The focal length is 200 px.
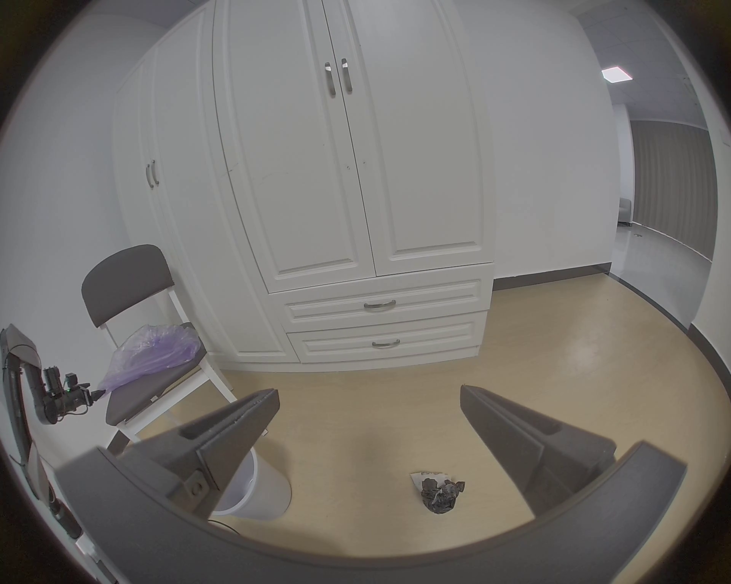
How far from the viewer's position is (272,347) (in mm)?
817

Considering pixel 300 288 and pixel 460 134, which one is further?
pixel 300 288

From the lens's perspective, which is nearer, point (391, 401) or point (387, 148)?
point (387, 148)

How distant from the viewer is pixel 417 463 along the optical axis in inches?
18.44

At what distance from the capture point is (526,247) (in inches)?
42.18

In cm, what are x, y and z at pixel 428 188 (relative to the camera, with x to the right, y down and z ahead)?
(17.4, -28.9, 49.5)

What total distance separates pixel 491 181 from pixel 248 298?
3.012ft

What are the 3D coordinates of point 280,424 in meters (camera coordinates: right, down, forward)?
(-0.340, 0.522, 0.655)

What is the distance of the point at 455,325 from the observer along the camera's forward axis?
698 millimetres

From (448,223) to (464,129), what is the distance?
0.900ft

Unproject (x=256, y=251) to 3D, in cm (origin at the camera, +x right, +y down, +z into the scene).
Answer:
(-37.2, -13.9, 60.7)

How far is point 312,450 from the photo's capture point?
1.815 feet

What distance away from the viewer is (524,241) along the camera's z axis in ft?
3.462

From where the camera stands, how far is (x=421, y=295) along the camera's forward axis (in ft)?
2.108

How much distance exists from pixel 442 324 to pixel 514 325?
0.550 m

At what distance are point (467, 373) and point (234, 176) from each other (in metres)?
1.110

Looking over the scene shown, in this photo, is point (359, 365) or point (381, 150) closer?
point (381, 150)

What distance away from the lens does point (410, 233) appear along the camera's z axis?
559 mm

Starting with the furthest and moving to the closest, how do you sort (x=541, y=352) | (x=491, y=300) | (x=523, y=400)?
(x=491, y=300), (x=541, y=352), (x=523, y=400)

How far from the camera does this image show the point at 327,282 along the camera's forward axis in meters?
0.647

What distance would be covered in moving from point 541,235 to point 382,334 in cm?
126.8

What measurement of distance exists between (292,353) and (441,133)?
0.963 m

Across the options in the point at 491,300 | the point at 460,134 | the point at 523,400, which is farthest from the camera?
the point at 491,300
